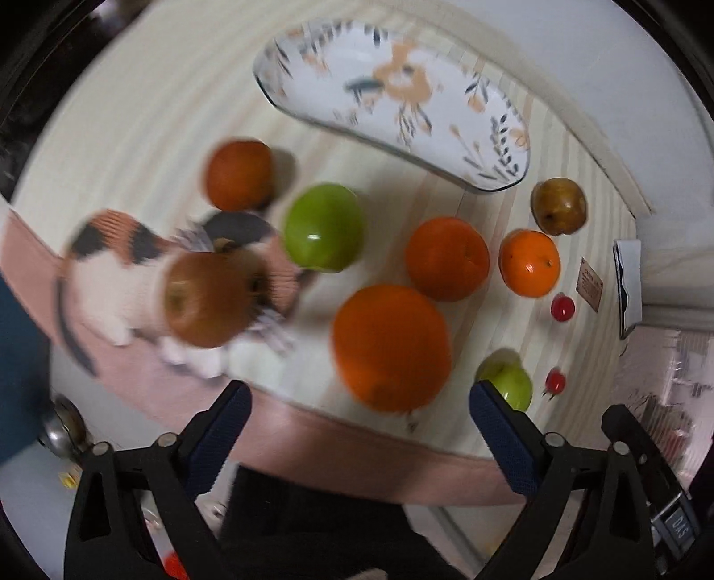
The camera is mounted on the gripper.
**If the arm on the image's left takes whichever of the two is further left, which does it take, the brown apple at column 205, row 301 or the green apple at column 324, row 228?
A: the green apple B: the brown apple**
B

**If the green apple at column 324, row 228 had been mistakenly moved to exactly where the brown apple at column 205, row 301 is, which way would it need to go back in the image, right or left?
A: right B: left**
A

